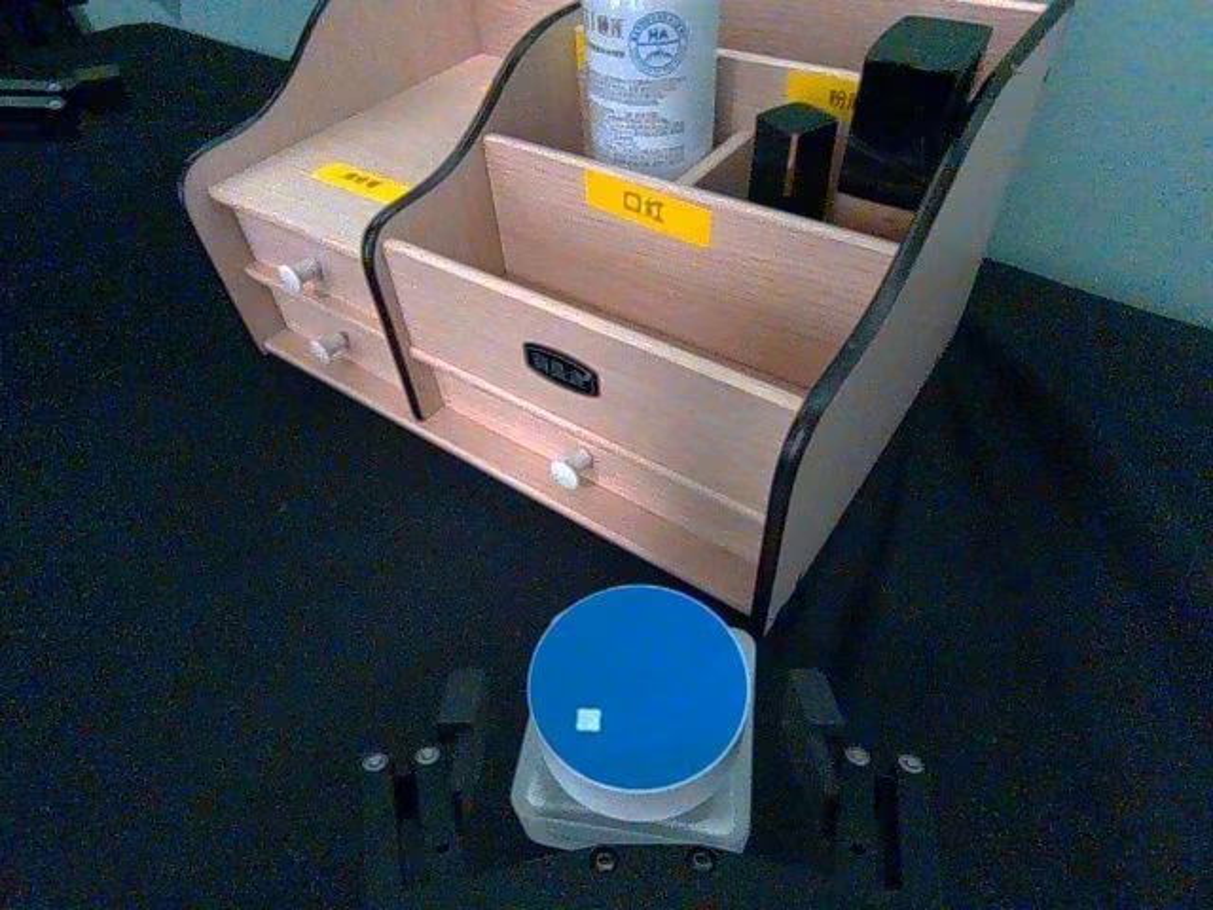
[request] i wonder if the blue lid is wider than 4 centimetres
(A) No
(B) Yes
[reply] (B)
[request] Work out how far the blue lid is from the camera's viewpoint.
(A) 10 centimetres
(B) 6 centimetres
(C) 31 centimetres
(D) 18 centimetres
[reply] (D)
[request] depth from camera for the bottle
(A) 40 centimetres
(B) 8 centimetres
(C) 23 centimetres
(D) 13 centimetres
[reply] (C)
